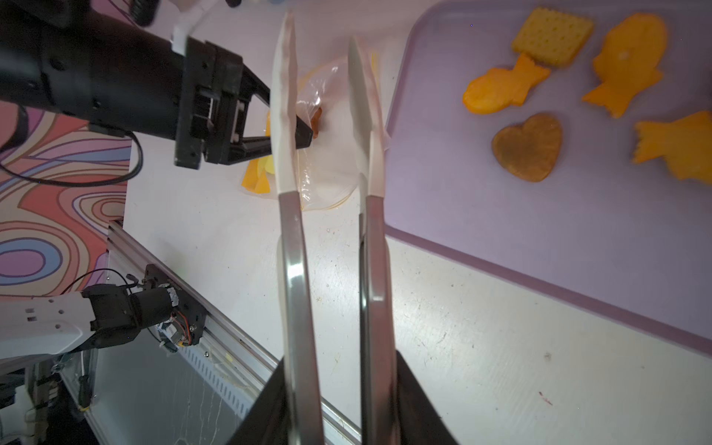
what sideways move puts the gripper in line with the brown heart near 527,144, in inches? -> right 6.2 inches
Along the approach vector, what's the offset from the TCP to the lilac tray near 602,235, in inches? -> 4.6 inches
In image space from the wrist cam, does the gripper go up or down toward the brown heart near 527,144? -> up
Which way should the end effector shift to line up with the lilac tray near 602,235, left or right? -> right
